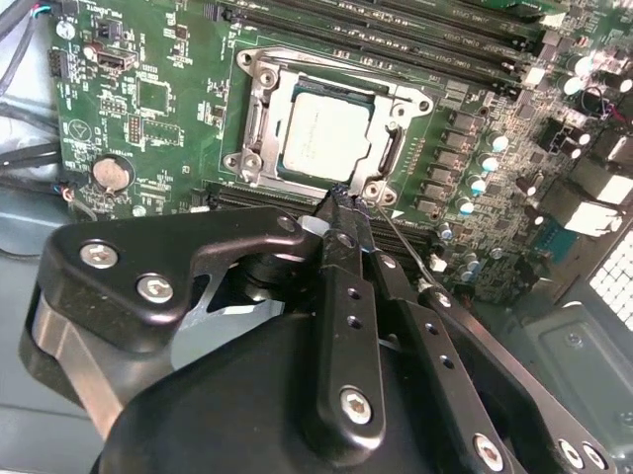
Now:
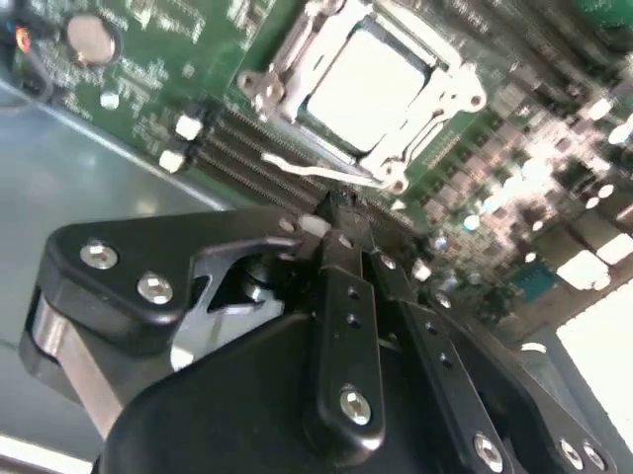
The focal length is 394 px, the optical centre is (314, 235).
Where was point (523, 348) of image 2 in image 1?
[562, 307]
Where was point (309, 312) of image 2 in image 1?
on the gripper
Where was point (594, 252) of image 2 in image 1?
[595, 199]
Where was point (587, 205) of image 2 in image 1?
[573, 156]
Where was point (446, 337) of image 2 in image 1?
on the gripper
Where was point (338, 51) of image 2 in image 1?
[290, 114]
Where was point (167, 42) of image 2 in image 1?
[163, 155]
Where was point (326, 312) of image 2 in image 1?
on the gripper
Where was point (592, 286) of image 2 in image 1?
[609, 230]
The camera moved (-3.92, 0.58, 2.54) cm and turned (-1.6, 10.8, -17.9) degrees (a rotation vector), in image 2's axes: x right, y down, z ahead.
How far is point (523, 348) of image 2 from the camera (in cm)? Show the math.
Match in image 1: (562, 307)
Lens distortion: small
With the camera's turn undone = (562, 307) rotated by (1.6, -10.8, 17.9) degrees = (440, 345)
Shift in x = 440 - 523 = -83 px
Pixels from centre = 440 - 314 = 126 px
Depth = (focal length * move right - pixels from centre * move ahead) / shift = (394 * (-3.92) - 126 * 2.54) / (-83) = (-1544.48 - 320.04) / (-83) = -1864.52 / (-83) = 22.5 cm
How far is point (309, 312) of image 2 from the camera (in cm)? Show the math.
Match in image 1: it moves with the camera, so can't triangulate
Estimated depth ≈ 9.2 cm
